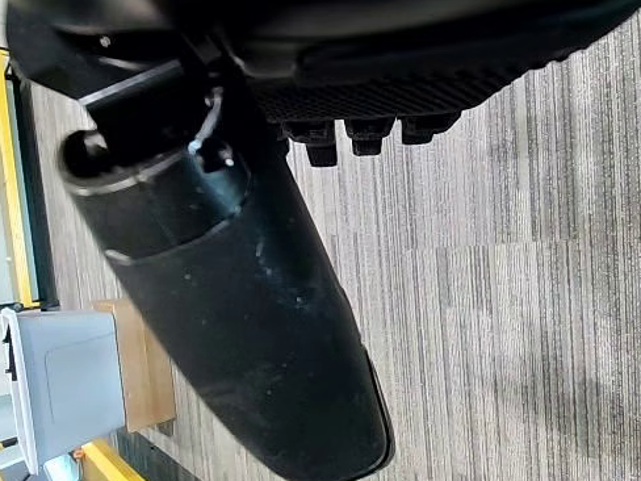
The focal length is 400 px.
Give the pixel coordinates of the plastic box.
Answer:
[67,384]

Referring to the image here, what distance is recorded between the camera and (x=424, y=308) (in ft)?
2.521

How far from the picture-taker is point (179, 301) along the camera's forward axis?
0.067m

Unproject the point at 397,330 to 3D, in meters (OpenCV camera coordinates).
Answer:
(0.160, 0.188, 0.819)

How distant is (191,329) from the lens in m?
0.069

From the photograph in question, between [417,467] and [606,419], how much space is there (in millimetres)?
378

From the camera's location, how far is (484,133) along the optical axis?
0.674 meters

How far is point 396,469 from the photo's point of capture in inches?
32.73

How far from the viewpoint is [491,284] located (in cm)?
67.0

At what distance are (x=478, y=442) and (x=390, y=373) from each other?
0.207 meters

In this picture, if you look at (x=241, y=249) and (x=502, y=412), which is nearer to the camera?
(x=241, y=249)

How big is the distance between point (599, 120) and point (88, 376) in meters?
1.627

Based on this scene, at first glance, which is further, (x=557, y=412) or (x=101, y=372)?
(x=101, y=372)

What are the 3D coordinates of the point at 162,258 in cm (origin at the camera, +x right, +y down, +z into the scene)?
(-2.5, 0.3, 6.4)

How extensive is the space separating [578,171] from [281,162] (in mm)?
638

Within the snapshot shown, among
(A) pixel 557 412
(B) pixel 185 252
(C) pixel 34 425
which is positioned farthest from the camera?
(C) pixel 34 425

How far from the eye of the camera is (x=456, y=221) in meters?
0.713

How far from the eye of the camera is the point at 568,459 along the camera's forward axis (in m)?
0.596
